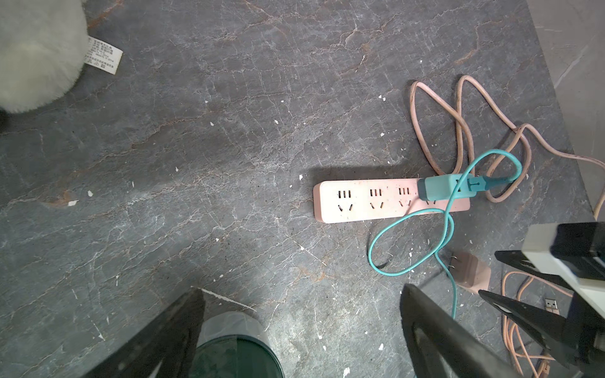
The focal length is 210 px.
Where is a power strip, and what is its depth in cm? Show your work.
Pixel: (347, 200)
Edges: (379, 179), (381, 218)
Span in pixels = sqrt((381 - 379)^2 + (218 - 179)^2) = 39 px
Actual span: about 4.4 cm
Distance = focal length * actual span / span in pixels = 210 * 4.4 / 39 = 23.7 cm
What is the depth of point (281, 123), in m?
0.257
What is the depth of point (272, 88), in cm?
25.9
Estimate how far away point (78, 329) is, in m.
0.178
